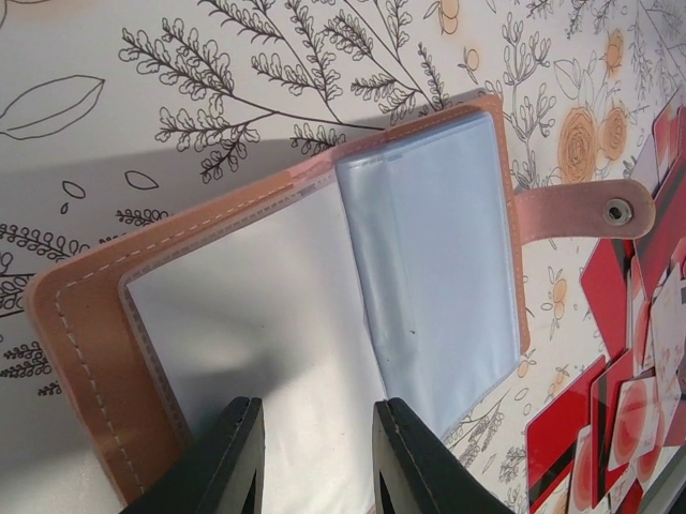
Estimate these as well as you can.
Tell me how far into the scene pixel <641, 434> sits, measured from the camera. Measure in centimetres. Answer in a sentence. -> The depth of pixel <641, 434> is 32.2 centimeters.
As seen in the photo, which lies farther from the camera: pixel <167, 441> or pixel <449, 86>? Answer in a sentence. -> Of pixel <167, 441> and pixel <449, 86>, the more remote from the camera is pixel <449, 86>.
Quick one: depth of pixel <336, 35> in centimetres? Answer in a sentence. -> From where the picture was taken, pixel <336, 35> is about 12.2 centimeters away.
What depth does the camera see pixel <168, 266> at in centimetres? Answer in a sentence. -> Relative to the camera, pixel <168, 266> sits at a depth of 8.4 centimeters.
I'm wondering how far pixel <54, 215> is from pixel <641, 434>. Measure in centimetres. Answer in a sentence. -> Pixel <641, 434> and pixel <54, 215> are 37.0 centimeters apart.
